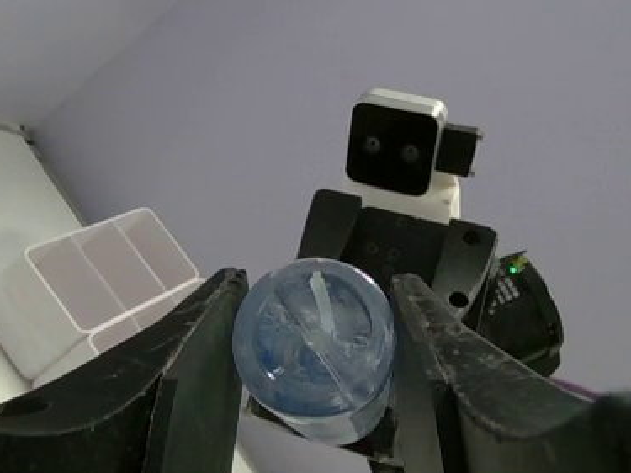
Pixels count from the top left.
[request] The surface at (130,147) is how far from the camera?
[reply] 0.943 metres
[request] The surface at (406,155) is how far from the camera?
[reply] 0.301 metres
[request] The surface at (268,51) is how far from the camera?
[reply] 0.902 metres
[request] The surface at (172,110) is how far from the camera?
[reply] 0.931 metres
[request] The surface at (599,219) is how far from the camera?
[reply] 0.801 metres
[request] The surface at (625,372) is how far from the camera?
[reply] 0.791 metres
